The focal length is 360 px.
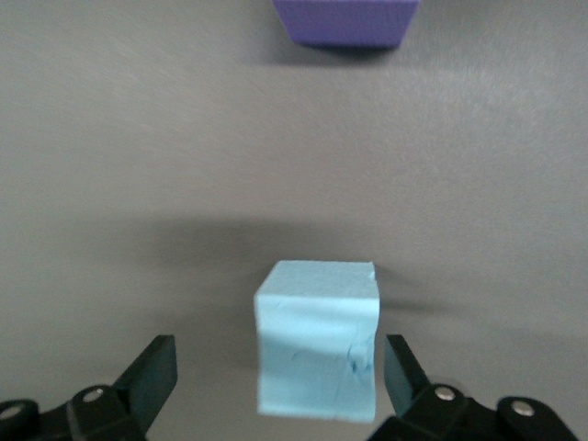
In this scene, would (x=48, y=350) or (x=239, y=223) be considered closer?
(x=239, y=223)

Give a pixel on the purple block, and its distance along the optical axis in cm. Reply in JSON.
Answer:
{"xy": [344, 22], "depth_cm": 16.9}

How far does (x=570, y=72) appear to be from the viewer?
0.611 ft

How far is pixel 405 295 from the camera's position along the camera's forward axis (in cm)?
21.7

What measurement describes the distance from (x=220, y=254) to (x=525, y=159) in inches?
7.40

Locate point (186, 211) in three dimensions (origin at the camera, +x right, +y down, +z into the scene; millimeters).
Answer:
(-70, -7, 228)

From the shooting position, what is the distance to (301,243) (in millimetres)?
221

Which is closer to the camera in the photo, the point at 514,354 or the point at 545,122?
the point at 545,122

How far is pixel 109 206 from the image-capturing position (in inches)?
9.25

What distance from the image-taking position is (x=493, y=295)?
0.210 meters

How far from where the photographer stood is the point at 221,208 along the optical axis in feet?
0.737

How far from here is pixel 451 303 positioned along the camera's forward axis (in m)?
0.214

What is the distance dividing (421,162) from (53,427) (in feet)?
0.648

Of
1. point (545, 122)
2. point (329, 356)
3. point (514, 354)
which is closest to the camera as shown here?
point (329, 356)

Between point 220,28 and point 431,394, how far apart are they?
0.694 ft

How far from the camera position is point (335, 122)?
0.678 feet

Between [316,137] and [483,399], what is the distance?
19.3cm

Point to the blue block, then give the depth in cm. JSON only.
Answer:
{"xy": [317, 353], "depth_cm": 15.6}

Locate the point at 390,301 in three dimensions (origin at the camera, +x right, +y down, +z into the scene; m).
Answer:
(0.058, 0.049, 0.219)
